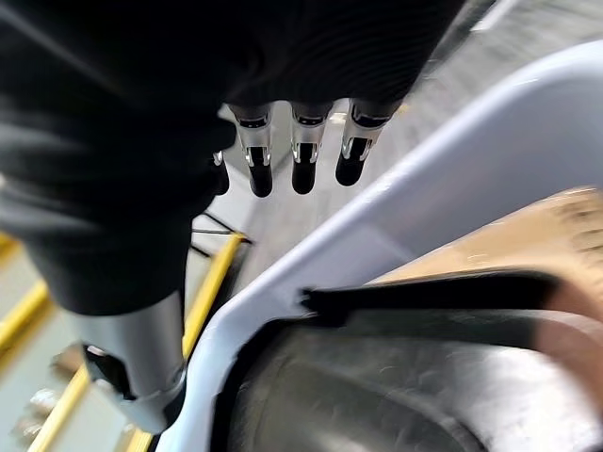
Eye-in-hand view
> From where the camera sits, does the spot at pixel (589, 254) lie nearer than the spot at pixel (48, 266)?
no
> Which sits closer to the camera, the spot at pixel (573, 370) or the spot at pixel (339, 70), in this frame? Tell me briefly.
Going with the spot at pixel (339, 70).
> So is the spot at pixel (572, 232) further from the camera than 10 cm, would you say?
yes
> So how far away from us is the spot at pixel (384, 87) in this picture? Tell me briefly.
7.8 cm, roughly.
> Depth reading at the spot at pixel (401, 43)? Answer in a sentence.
I'd say 6.5 cm.
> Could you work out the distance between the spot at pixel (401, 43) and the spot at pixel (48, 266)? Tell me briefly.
8.4 cm or so.
